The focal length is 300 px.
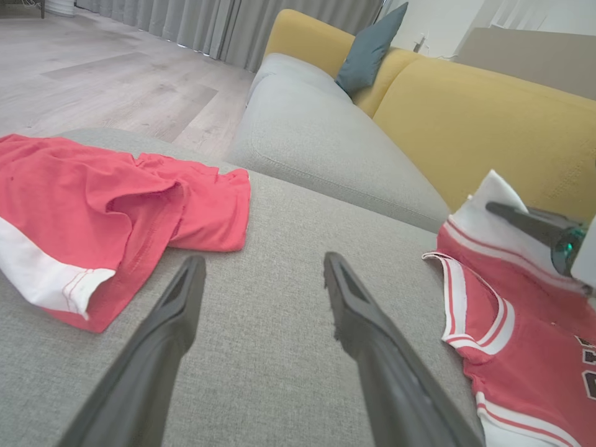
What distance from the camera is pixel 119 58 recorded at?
194.9cm

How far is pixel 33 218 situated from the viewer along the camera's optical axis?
176 millimetres

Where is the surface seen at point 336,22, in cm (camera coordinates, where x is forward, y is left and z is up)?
(325.3, -39.0, 208.8)

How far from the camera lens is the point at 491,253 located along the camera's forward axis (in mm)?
347

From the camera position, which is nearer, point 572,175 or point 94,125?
point 572,175

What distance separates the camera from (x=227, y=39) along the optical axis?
10.600 ft

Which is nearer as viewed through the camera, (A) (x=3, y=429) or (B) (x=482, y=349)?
(A) (x=3, y=429)

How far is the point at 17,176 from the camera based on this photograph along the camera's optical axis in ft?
0.606

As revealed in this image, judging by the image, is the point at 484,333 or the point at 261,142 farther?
the point at 261,142

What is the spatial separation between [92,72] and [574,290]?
81.41 inches

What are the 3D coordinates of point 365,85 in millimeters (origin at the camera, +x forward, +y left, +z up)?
(1763, -370, 769)

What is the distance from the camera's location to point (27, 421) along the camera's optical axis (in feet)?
0.402

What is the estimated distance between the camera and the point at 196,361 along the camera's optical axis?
0.179 metres

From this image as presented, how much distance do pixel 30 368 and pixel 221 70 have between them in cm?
318.5

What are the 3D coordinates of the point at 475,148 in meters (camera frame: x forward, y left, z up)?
(0.859, -0.468, 0.199)

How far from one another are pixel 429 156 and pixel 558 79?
512 millimetres

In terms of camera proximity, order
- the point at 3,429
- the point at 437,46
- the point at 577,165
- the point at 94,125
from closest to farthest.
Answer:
the point at 3,429 → the point at 577,165 → the point at 94,125 → the point at 437,46

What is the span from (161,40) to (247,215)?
11.679 ft

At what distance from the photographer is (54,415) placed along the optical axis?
0.129 m

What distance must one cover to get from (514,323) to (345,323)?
308 millimetres

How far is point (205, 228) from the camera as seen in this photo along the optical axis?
245mm

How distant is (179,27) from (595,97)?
3.490 m

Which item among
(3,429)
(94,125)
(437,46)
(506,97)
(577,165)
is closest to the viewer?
(3,429)
